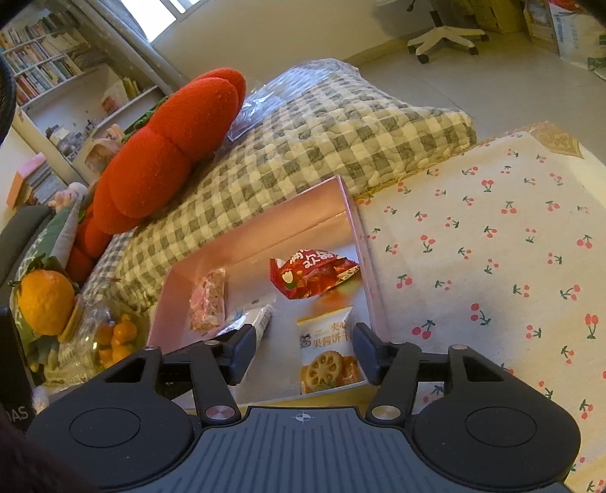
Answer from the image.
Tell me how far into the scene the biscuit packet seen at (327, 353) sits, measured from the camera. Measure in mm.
about 190mm
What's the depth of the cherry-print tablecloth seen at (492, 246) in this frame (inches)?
about 7.2in
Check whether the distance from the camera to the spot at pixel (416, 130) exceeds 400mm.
nope
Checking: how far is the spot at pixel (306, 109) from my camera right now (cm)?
about 34.6cm
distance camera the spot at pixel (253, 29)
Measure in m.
about 1.429m
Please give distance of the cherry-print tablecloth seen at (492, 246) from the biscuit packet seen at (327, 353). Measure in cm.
about 14.9cm
